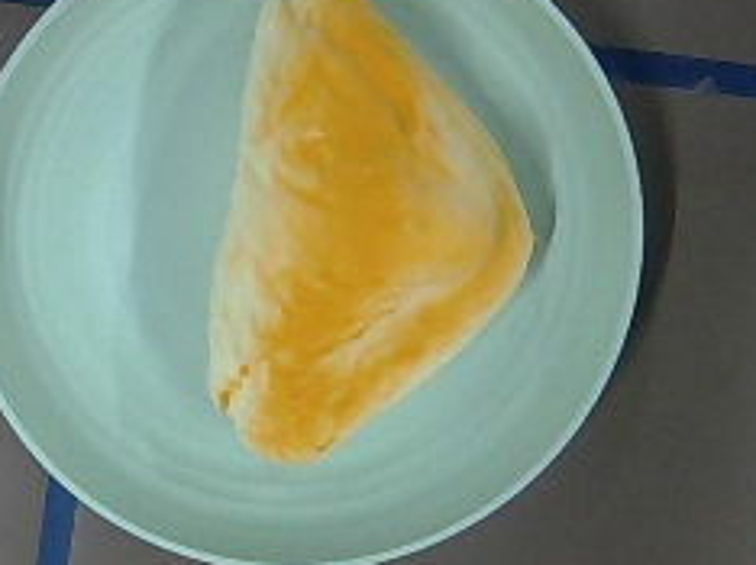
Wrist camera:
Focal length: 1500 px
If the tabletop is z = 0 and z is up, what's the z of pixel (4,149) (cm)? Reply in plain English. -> It's 1.6 centimetres up.
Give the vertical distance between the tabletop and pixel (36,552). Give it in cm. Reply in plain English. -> It's 0.0 centimetres up.
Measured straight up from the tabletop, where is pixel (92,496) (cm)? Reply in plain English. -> It's 1.7 centimetres up.
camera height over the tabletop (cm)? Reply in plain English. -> The camera is at 45.3 centimetres.
